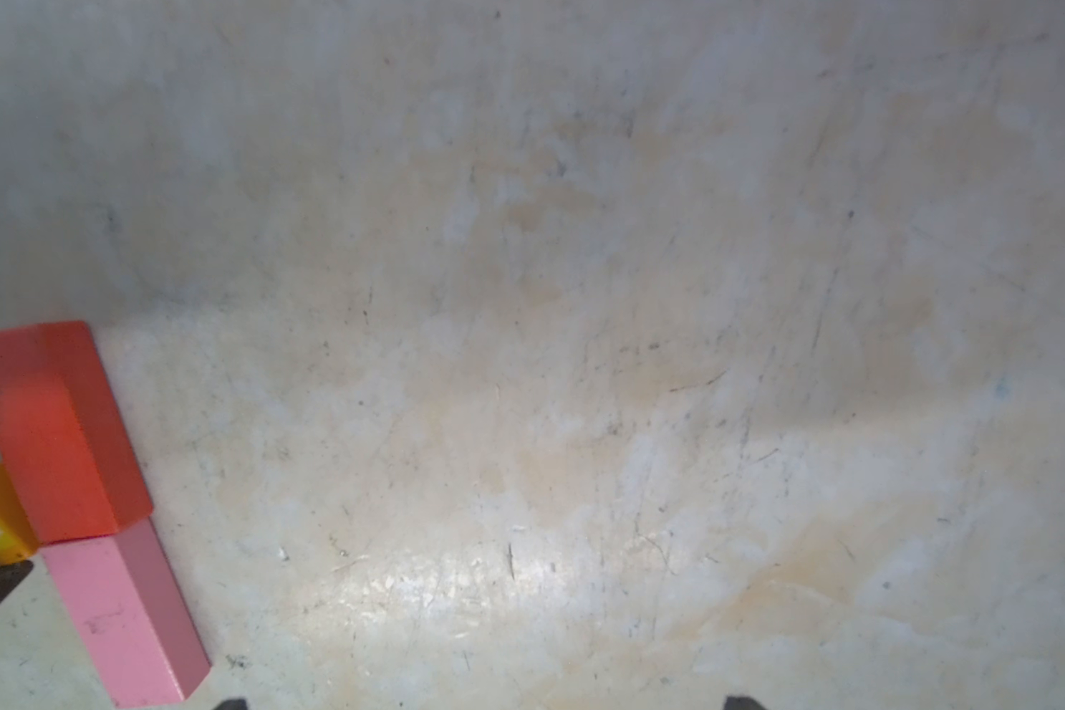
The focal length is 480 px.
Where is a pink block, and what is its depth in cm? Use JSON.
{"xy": [114, 578], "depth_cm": 15.2}
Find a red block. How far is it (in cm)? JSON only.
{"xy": [33, 369], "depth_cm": 13.3}
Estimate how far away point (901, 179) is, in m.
0.116
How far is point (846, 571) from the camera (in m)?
0.145
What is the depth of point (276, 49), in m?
0.119
